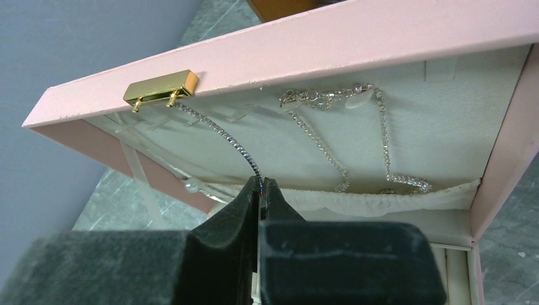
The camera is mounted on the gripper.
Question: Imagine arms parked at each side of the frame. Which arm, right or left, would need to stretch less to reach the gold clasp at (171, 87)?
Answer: Left.

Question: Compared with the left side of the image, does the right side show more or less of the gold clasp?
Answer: Less.

